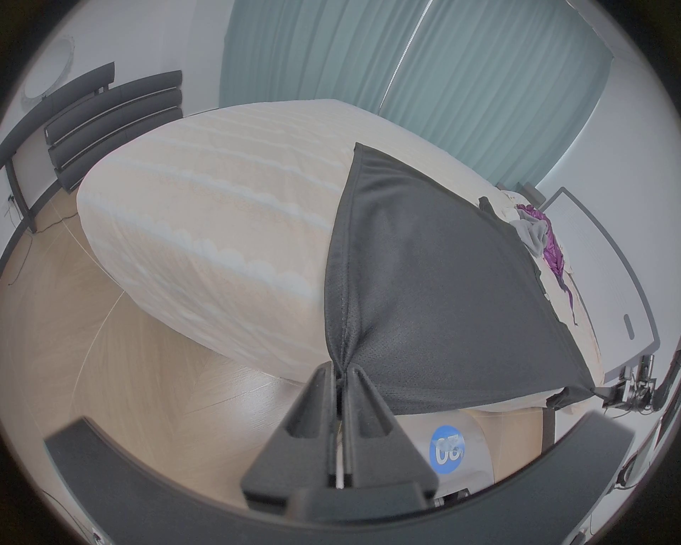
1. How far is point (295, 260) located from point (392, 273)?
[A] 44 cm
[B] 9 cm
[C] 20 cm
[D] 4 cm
[B] 9 cm
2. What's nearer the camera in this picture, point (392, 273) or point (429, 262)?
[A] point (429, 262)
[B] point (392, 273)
[B] point (392, 273)
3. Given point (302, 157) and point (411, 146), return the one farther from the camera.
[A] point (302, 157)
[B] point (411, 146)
[B] point (411, 146)
